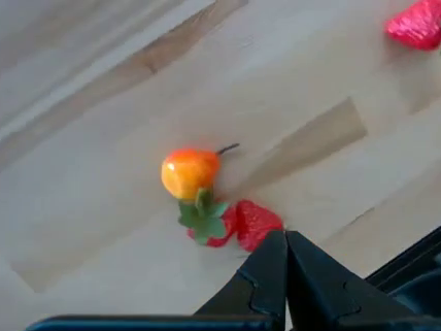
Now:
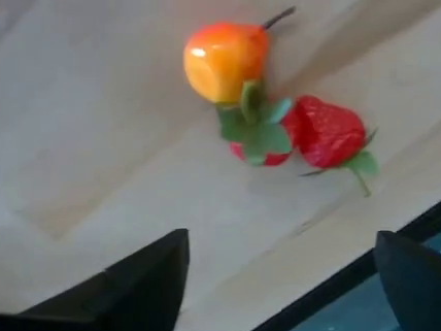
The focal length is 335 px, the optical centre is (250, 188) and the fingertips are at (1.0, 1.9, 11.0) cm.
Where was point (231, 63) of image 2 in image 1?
[192, 175]
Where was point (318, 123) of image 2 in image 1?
[249, 219]
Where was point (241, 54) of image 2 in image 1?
[199, 170]
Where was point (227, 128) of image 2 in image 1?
[184, 217]
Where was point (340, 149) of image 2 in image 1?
[262, 239]
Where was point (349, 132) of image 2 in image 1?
[269, 228]
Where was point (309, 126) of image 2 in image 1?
[243, 221]
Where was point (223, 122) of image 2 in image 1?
[182, 213]
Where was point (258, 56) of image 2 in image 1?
[210, 172]
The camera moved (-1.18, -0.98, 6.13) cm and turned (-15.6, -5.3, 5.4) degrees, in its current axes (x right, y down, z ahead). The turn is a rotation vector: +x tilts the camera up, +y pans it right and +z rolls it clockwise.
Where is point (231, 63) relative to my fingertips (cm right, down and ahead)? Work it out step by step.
Same point in image 1: (192, 175)
Lens distortion: small
With the camera's turn undone = (192, 175) rotated by (15.6, 5.3, -5.4) degrees = (216, 86)
Shift in y = 86 − 63 = 23 px
Pixels from centre = 86 − 188 = -102 px
Depth = (focal length × move down − pixels from centre × move ahead) / shift = (335 × (-0.98) − (-102) × 6.13) / 23 = (-328.3 − (-625.26)) / 23 = 296.96 / 23 = 12.9 cm
Right of the camera = (x − centre x) × depth / focal length = (231 − 250) × 12.9 / 335 = -0.7 cm
Down from the camera = (y − centre y) × depth / focal length = (63 − 188) × 12.9 / 335 = -4.8 cm
Offset = (right, down, depth) − fingertips = (-0.7, -4.8, 12.9) − (1.0, 1.9, 11.0) = (-1.7, -6.7, 1.9) cm
Between the fingers? no
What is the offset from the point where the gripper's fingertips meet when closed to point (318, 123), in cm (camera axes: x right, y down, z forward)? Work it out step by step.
Same point in image 1: (249, 219)
Lens distortion: small
With the camera's turn undone = (249, 219) rotated by (15.6, 5.3, -5.4) degrees = (279, 126)
Shift in x = 279 − 318 = -39 px
Pixels from centre = 279 − 250 = 29 px
Depth = (focal length × move right − pixels from centre × move ahead) / shift = (335 × (-1.18) − 29 × 6.13) / (-39) = (-395.3 − 177.77) / (-39) = -573.07 / (-39) = 14.7 cm
Right of the camera = (x − centre x) × depth / focal length = (318 − 250) × 14.7 / 335 = 3.0 cm
Down from the camera = (y − centre y) × depth / focal length = (123 − 188) × 14.7 / 335 = -2.9 cm
Offset = (right, down, depth) − fingertips = (3.0, -2.9, 14.7) − (1.0, 1.9, 11.0) = (2.0, -4.8, 3.7) cm
Between the fingers? no
